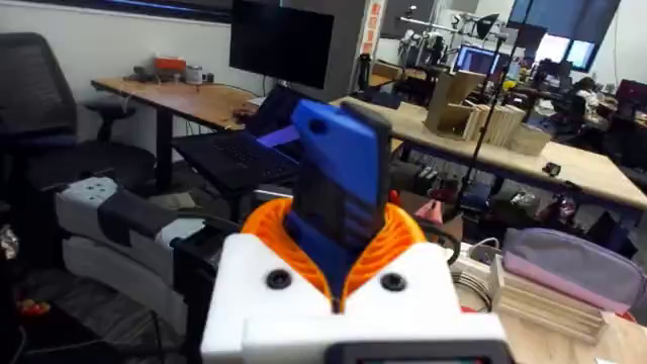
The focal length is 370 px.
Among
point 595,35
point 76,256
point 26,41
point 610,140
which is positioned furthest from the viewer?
point 595,35

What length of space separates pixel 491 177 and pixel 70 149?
3092 millimetres

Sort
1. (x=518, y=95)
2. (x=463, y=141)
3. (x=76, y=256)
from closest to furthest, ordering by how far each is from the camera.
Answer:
(x=76, y=256) → (x=463, y=141) → (x=518, y=95)

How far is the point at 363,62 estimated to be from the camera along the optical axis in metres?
3.07

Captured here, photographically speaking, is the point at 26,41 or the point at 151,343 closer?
the point at 151,343

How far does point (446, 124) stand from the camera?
7.306 feet

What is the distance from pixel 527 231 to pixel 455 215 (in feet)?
1.16

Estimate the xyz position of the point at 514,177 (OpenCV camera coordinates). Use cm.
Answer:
(98.7, 0.2, 196.7)

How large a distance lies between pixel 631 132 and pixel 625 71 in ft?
4.98

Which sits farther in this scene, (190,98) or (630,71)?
(630,71)

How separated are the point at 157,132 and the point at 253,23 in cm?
104.1

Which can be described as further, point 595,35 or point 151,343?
point 595,35

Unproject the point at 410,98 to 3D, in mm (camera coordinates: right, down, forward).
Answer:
(991, -945, 4446)

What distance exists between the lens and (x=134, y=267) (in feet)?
1.36

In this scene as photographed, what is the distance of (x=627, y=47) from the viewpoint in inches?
208.08

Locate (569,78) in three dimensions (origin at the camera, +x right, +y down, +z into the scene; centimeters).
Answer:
(364.6, -149.6, 558.1)

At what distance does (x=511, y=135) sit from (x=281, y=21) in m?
1.47

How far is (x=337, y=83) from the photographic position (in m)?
3.12

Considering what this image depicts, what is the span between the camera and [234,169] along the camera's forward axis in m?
0.95

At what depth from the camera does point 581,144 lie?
17.263 feet

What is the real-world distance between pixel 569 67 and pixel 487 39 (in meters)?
1.33

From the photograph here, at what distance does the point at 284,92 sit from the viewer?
1.19 metres

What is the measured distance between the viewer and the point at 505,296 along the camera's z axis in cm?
69.8
